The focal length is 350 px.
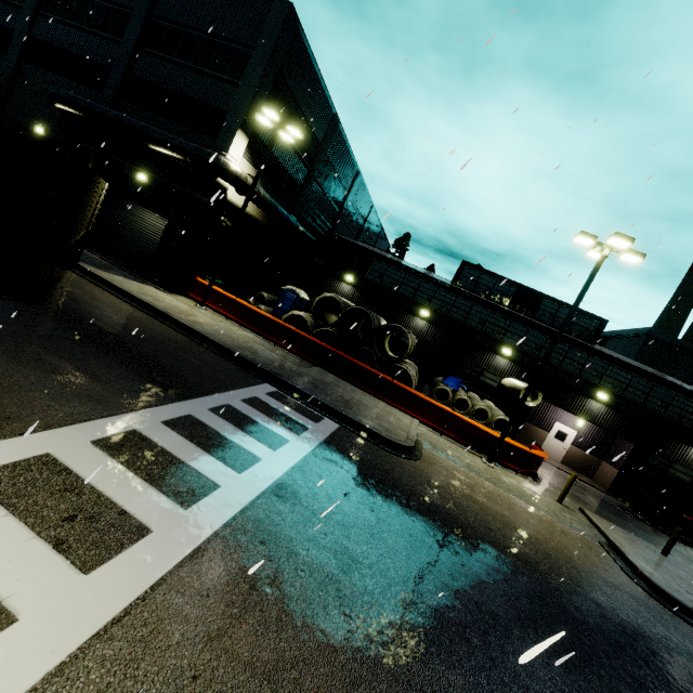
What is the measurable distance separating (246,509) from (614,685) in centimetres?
637

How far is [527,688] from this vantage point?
15.1ft

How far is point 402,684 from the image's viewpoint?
3.84 meters

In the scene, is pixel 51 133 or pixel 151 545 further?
pixel 51 133

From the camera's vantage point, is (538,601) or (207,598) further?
(538,601)

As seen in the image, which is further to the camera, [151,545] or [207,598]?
[151,545]

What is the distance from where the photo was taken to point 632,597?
351 inches

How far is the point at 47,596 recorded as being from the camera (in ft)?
10.2

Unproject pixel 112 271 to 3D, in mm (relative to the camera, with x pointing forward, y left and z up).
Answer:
(15781, 10677, 3427)

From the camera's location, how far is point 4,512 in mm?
3621

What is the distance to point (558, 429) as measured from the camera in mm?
24125

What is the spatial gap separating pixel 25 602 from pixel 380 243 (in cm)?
5115

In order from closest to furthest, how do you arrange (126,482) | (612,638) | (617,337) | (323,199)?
(126,482), (612,638), (323,199), (617,337)

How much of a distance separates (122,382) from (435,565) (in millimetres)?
7148

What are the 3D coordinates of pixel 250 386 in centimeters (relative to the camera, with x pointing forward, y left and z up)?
(1068, 295, -122)

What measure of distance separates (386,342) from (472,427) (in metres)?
8.61

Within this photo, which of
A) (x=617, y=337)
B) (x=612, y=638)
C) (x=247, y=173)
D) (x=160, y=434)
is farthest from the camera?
(x=617, y=337)

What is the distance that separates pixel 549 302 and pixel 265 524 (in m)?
26.4

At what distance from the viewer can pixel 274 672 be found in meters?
3.36

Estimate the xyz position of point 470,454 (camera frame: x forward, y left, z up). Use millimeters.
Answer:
(14875, -5322, -4625)

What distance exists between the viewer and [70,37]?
1992 cm

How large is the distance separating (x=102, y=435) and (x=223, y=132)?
17085 mm

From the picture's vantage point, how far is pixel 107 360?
7941 millimetres
